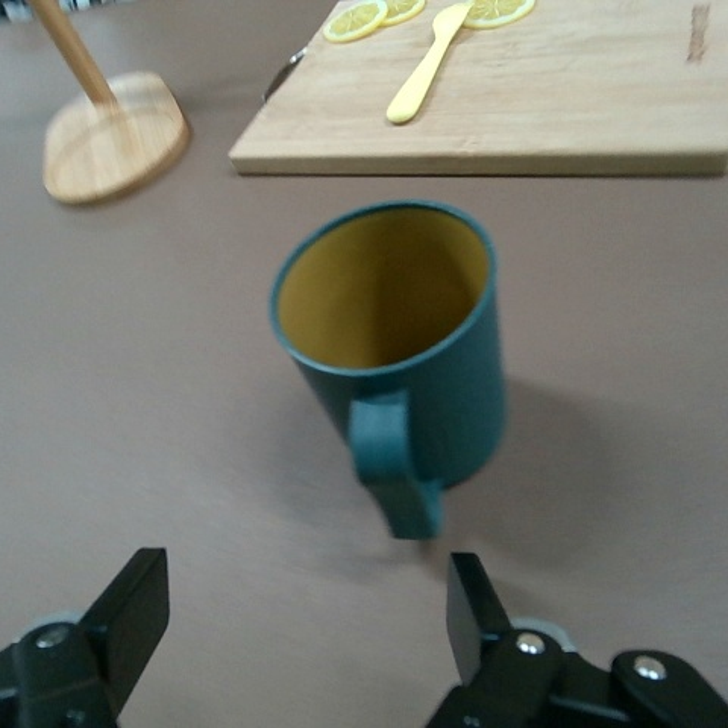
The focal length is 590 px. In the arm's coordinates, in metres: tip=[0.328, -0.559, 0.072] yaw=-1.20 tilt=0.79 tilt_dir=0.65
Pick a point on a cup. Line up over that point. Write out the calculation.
Cup: pixel (381, 302)
Going straight down, the gripper lands at: (377, 656)
Gap right in the picture ≈ 0.023 m
Gap up in the picture ≈ 0.131 m
Picture right, in the arm's axes = (cos(yaw), sin(yaw)) = (cos(-1.20), sin(-1.20)) = (0.362, -0.932)
Picture up, in the arm's axes = (-sin(yaw), cos(yaw)) = (0.932, 0.362)
Move = gap right * picture right + gap up * picture up = 0.023 * (0.362, -0.932) + 0.131 * (0.932, 0.362) = (0.130, 0.026) m
New position = tip + move = (0.328, -0.559) + (0.130, 0.026) = (0.458, -0.533) m
Length of the move = sqrt(0.130^2 + 0.026^2) = 0.133 m
Lined up already (within 0.02 m)? 0.133 >= 0.02, so no
